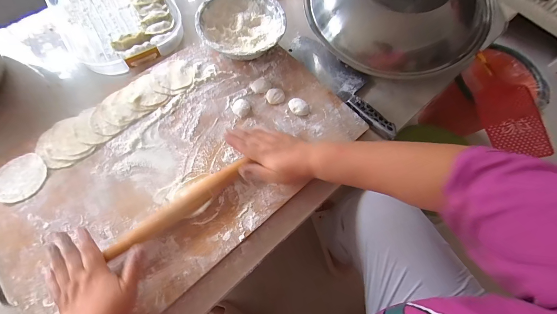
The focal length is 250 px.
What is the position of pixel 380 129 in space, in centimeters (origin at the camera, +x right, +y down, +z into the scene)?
(18.6, -5.0, 46.2)

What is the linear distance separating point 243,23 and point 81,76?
1.078ft

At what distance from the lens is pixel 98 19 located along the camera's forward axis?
1.771 ft

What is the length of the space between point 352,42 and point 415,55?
0.116 meters

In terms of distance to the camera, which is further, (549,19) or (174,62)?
(549,19)

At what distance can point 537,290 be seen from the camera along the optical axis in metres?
0.172

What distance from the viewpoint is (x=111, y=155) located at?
41.4 cm

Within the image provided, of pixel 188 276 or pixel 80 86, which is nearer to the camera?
pixel 188 276

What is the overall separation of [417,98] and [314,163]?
0.300 metres

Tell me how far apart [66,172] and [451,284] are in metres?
0.609

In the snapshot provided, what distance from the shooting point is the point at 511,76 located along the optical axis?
747 mm

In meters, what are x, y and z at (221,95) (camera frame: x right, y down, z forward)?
(-0.104, -0.112, 0.467)

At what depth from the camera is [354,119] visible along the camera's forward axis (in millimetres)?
462

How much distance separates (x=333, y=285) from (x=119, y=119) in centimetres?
70.4

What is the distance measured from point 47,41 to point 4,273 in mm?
442

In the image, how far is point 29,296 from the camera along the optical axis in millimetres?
337

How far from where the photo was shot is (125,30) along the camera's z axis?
53.7cm

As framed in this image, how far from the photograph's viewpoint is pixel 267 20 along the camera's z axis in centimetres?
50.4

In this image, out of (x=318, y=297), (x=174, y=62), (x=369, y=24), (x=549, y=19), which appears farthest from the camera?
(x=549, y=19)

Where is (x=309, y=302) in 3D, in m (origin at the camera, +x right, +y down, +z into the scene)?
(0.093, 0.441, 0.771)

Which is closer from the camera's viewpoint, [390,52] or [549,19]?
[390,52]

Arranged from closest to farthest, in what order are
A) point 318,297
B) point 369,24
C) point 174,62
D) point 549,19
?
point 369,24 < point 174,62 < point 318,297 < point 549,19

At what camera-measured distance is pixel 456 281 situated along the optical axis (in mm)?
371
